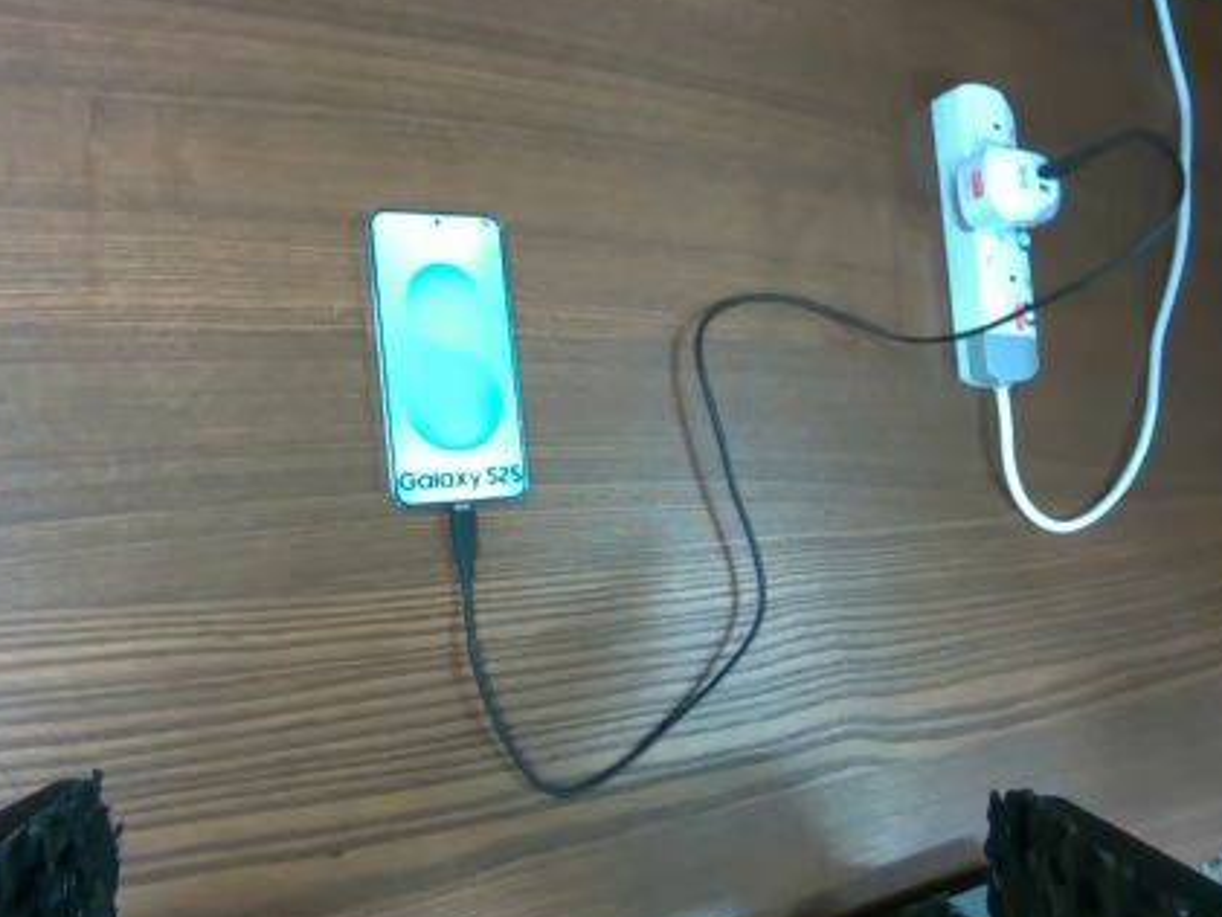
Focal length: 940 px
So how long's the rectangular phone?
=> 144 millimeters
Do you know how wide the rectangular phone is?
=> 70 millimeters
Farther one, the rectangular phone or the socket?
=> the socket
